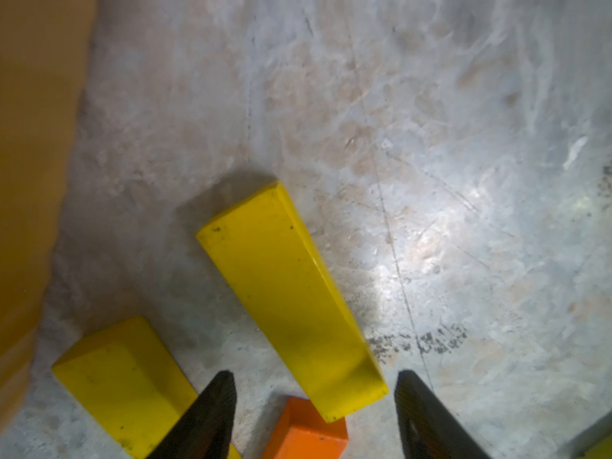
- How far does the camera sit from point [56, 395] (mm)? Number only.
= 116
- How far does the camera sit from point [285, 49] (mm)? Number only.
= 78
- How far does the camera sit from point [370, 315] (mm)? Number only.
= 109
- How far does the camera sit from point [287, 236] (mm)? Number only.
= 81
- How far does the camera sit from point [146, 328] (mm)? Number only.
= 103
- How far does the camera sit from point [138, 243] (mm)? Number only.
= 96
